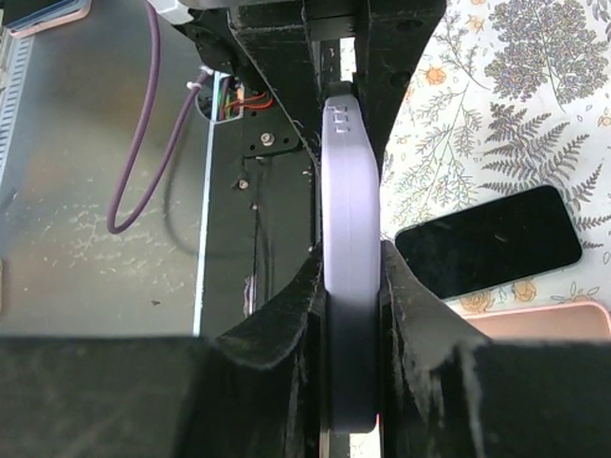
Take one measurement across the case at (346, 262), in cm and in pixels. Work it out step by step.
Actual size: about 1.2 cm
Opposite edges: (324, 263), (381, 262)
Size in the image = sqrt((381 - 324)^2 + (263 - 262)^2) = 57 px
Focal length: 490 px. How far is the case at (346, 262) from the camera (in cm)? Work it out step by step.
Distance from the camera = focal length * actual size / size in the image = 490 * 1.2 / 57 = 10.3 cm
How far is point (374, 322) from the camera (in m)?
0.102
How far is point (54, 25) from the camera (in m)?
0.720
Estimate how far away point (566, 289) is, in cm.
38.4
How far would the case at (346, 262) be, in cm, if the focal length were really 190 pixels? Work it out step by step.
Distance from the camera = focal length * actual size / size in the image = 190 * 1.2 / 57 = 4.0 cm
